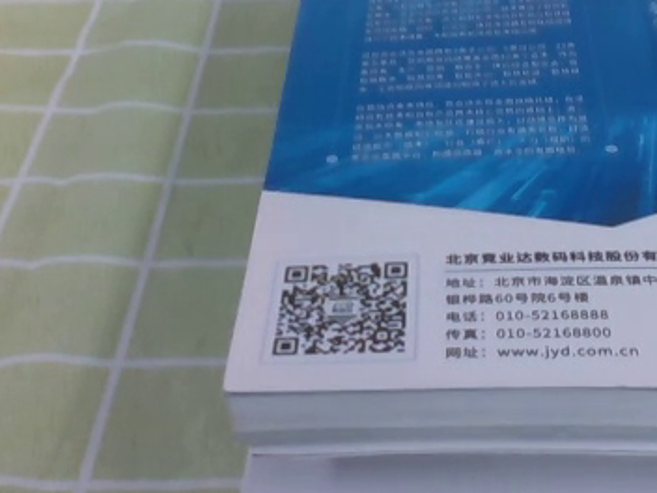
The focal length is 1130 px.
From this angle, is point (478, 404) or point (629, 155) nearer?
point (478, 404)

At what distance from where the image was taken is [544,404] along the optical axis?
223 mm

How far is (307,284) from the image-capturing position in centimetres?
24.8

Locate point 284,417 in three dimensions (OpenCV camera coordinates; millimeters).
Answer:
(-9, 35, 231)

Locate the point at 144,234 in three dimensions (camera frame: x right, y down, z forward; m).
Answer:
(-0.056, -0.004, 0.351)

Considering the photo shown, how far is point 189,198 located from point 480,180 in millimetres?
123

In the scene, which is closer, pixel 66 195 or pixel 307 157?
pixel 307 157

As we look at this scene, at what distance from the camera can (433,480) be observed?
25.1 centimetres

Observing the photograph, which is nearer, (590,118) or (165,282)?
(590,118)

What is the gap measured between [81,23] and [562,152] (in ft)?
0.806

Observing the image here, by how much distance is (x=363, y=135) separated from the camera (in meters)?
0.288

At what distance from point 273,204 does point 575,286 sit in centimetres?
7.5

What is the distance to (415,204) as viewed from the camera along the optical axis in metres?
0.265

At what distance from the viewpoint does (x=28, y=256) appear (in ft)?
1.138

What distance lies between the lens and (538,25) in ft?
1.042

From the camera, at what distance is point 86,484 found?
0.280 meters

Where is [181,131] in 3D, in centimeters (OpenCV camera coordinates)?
(-5.0, -3.9, 39.1)

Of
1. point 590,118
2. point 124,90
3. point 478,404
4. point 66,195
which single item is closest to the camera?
point 478,404

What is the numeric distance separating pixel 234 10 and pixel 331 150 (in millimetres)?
188

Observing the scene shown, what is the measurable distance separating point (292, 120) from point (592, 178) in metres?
0.080

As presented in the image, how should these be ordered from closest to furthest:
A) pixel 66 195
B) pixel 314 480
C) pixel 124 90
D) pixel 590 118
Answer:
1. pixel 314 480
2. pixel 590 118
3. pixel 66 195
4. pixel 124 90

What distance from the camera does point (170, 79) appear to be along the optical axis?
1.371 feet

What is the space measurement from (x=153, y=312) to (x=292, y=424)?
0.335 ft
